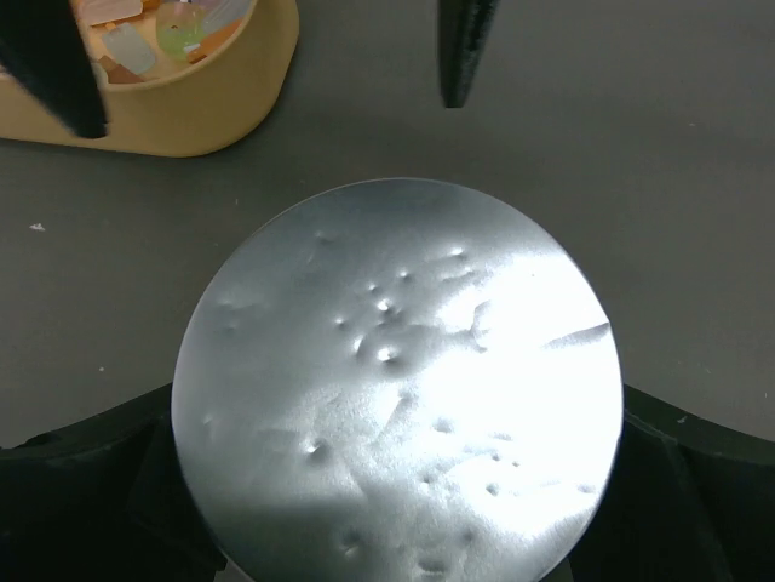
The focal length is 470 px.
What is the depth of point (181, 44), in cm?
19.4
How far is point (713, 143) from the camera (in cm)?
17.6
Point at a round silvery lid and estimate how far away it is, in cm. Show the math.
Position in the image: (396, 393)
Edges: (174, 380), (620, 380)
Size in the image = 620 - 174 = 446 px
True size: about 7.7 cm
Depth = focal length * true size / size in the image = 470 * 7.7 / 446 = 8.1 cm
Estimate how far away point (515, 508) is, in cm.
7.3
